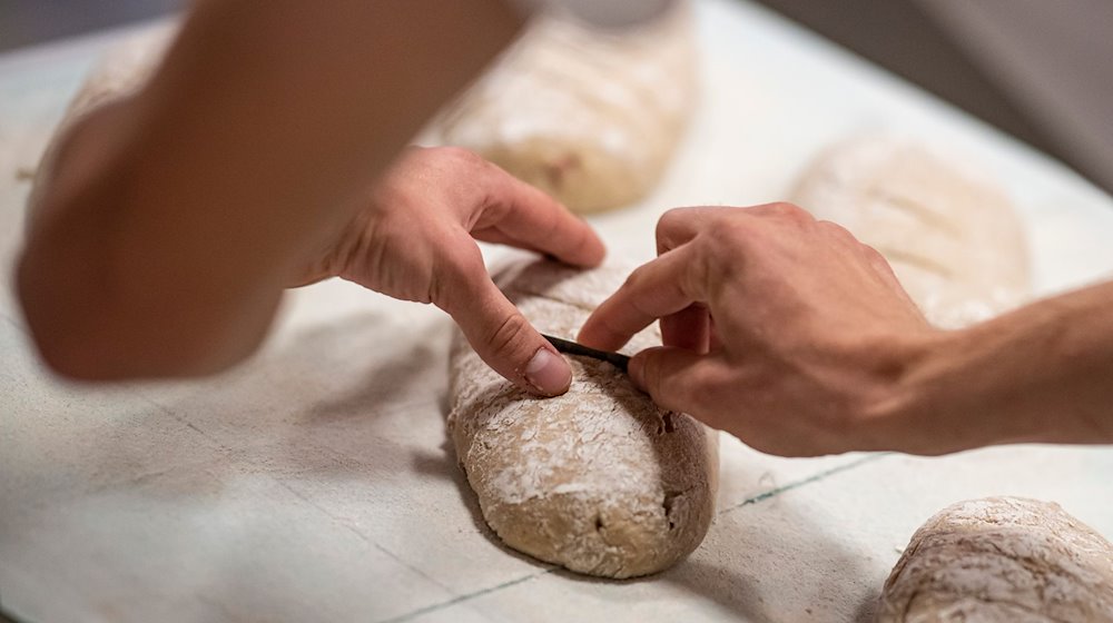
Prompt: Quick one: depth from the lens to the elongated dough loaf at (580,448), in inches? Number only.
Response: 26.9

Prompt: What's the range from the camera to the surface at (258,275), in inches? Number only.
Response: 22.9

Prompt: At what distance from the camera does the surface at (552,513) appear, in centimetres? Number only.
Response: 67.3

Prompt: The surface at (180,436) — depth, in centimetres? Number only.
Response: 71.4

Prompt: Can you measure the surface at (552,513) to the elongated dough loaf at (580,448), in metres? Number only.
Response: 0.030

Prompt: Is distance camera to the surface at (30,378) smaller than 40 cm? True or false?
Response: False.

